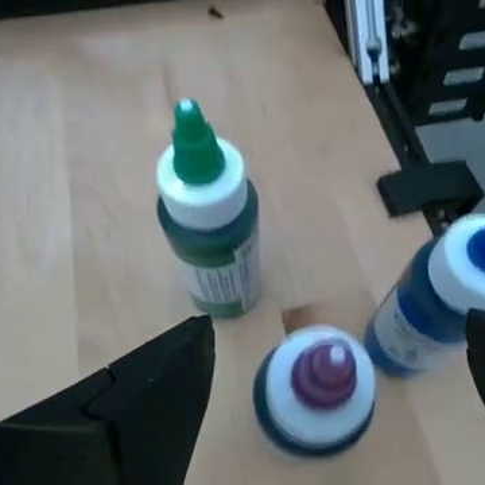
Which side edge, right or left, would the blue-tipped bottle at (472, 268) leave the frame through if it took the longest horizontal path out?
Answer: left
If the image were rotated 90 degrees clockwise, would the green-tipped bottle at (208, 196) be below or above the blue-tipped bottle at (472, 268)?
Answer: above
